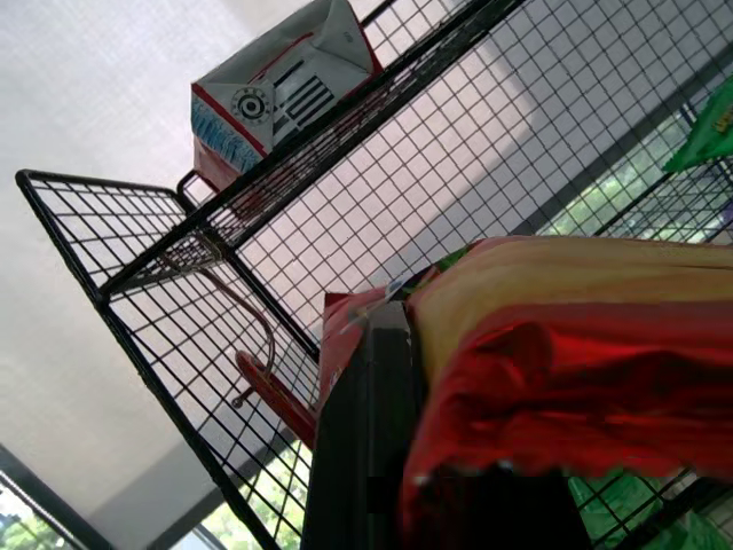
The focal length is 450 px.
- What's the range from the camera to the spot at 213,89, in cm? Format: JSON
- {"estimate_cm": 18.0}
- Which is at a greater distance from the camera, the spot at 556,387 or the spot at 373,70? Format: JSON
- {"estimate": "spot at 373,70"}
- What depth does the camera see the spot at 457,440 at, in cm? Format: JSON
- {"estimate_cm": 5.9}
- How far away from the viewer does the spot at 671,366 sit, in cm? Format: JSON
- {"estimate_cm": 5.8}
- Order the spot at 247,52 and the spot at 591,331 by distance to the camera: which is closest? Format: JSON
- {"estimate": "spot at 591,331"}
